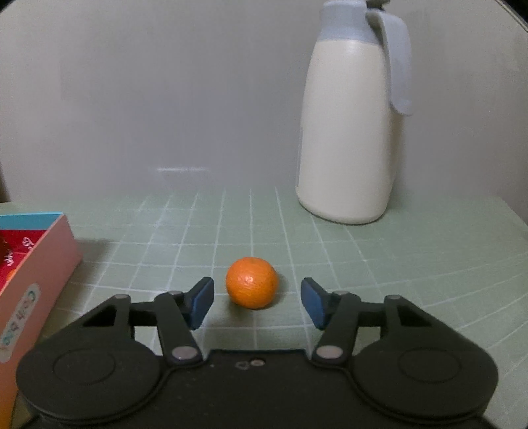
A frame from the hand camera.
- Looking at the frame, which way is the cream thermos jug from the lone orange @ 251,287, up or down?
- up
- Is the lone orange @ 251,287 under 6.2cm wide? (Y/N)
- Y
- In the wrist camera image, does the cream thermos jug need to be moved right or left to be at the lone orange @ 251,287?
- left
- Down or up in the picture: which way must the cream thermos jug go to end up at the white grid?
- down
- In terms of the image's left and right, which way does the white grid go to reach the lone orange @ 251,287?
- left
